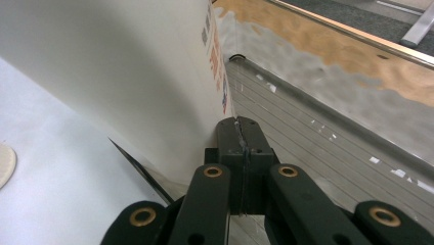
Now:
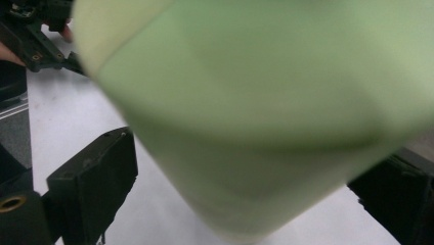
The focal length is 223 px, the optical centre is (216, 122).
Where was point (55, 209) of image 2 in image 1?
on the gripper
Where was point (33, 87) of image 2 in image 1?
out of view
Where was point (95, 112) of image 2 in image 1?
out of view
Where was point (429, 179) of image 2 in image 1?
on the gripper
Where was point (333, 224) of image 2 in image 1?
out of view
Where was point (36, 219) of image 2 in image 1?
on the gripper
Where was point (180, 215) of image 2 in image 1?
out of view
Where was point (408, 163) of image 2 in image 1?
on the gripper
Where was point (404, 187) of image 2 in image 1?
on the gripper
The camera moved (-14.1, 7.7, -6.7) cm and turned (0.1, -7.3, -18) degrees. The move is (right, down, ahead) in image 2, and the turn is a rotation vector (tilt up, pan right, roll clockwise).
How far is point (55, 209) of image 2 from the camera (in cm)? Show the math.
Same point in image 1: it moves with the camera, so can't triangulate
Depth by eye ≈ 6.1 cm
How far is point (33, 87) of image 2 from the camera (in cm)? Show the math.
Same point in image 1: out of view, so can't triangulate
Depth by eye ≈ 28.8 cm
